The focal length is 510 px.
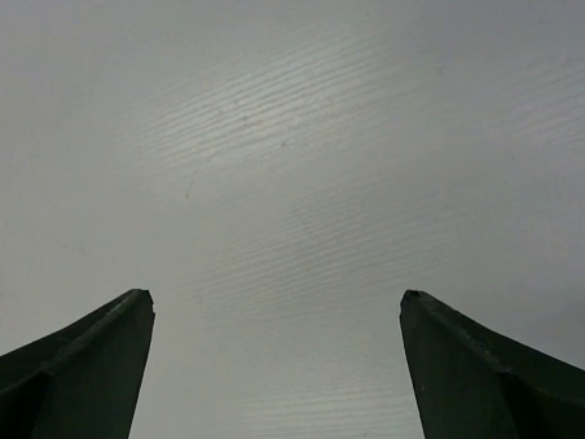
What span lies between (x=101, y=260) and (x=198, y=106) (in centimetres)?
13.4

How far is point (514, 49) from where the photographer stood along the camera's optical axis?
244mm

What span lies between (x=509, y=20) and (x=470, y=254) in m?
0.114

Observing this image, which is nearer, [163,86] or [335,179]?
[335,179]

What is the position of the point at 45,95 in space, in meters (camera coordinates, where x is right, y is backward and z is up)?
(-0.179, -0.363, 0.090)

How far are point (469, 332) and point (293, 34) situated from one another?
22.3 centimetres

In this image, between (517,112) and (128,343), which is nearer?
(128,343)

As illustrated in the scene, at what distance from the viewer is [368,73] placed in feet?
0.893

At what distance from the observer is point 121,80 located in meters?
0.336

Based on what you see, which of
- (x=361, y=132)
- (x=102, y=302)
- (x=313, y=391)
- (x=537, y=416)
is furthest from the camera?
(x=102, y=302)

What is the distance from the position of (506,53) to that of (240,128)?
148 mm

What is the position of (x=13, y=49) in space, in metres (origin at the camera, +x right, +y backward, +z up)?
(-0.207, -0.371, 0.126)

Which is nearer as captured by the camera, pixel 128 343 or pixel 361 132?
pixel 128 343

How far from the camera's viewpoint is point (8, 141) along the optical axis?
38.3cm

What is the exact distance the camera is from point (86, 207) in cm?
35.9

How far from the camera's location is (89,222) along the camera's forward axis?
35.9cm

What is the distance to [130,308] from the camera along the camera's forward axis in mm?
128

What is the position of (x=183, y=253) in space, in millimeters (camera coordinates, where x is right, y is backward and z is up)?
(-72, -331, -22)

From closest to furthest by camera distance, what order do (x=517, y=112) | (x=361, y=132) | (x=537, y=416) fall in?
(x=537, y=416) < (x=517, y=112) < (x=361, y=132)

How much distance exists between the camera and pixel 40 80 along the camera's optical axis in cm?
36.4

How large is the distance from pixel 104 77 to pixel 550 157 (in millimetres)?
275

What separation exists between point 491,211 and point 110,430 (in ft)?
0.678

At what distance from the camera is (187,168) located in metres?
0.323
